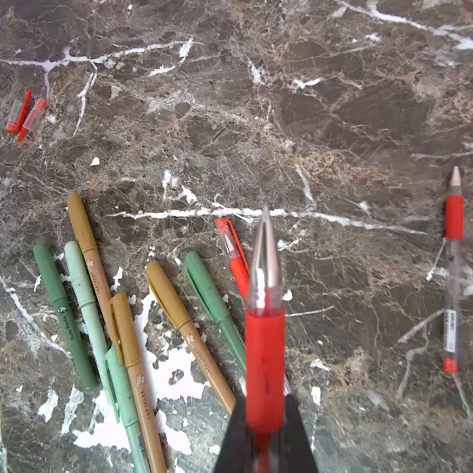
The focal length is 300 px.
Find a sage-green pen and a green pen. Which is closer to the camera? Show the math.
Sage-green pen: pixel (51, 280), depth ≈ 27.3 cm
Green pen: pixel (127, 410), depth ≈ 23.4 cm
Depths: 23.4 < 27.3
Answer: green pen
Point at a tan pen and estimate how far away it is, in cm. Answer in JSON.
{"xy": [156, 278], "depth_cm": 24.9}
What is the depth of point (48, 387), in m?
0.265
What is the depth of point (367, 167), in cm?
24.1
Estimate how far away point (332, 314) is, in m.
0.225
